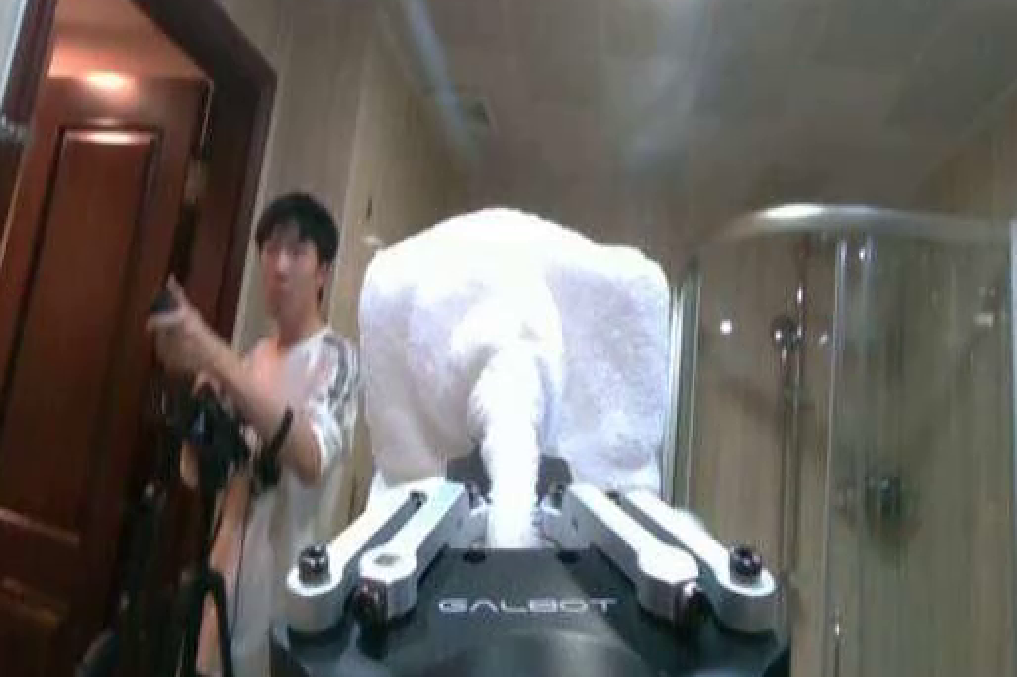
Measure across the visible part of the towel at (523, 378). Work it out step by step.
Actual size ≈ 12.0 cm
Edges: (361, 378), (669, 378)
Size in the image = 669 - 361 = 308 px
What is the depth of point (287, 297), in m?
1.486
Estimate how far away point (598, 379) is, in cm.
24.1
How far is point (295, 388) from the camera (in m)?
1.458
